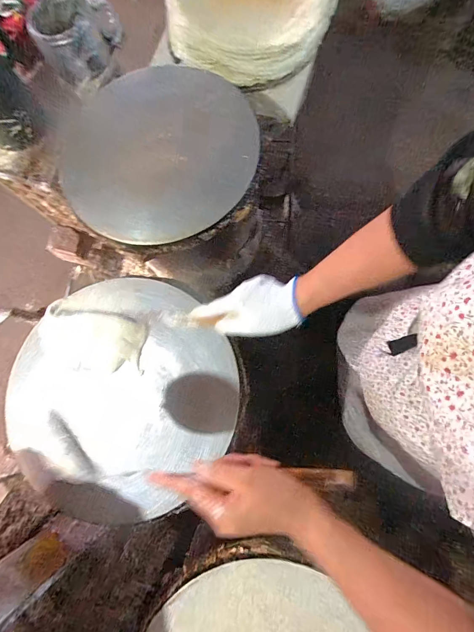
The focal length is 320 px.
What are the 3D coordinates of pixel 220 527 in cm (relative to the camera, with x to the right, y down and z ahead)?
(-1.6, 20.0, 29.9)

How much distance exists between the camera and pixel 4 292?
1470 millimetres

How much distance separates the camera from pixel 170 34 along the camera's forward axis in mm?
785

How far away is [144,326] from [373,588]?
42.9 cm

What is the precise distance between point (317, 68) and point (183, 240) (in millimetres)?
617

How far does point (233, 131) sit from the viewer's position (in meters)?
0.587

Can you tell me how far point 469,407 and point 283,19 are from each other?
0.832 meters

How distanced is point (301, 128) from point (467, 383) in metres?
0.841

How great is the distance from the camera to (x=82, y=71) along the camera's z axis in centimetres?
72.0

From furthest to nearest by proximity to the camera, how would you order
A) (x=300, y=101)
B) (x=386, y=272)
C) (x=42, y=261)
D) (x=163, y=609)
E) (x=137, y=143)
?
1. (x=42, y=261)
2. (x=300, y=101)
3. (x=137, y=143)
4. (x=163, y=609)
5. (x=386, y=272)

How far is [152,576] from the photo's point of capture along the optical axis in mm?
703

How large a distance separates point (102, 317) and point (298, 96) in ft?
2.358

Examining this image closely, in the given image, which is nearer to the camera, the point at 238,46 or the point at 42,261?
the point at 238,46

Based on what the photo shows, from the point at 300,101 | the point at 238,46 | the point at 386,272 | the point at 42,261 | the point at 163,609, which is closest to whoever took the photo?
the point at 386,272

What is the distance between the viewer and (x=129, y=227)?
0.584 metres

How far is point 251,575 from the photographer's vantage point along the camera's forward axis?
0.445m

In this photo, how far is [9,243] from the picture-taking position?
1.403 meters

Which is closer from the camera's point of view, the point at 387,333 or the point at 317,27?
the point at 387,333

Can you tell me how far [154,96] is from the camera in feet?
1.999

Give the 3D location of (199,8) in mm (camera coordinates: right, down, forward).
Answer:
(-85, -703, 723)

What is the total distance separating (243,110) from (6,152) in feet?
1.823

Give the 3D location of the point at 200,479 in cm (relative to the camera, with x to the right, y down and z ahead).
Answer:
(-3.8, 16.9, 32.6)

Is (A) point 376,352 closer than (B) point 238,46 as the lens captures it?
Yes
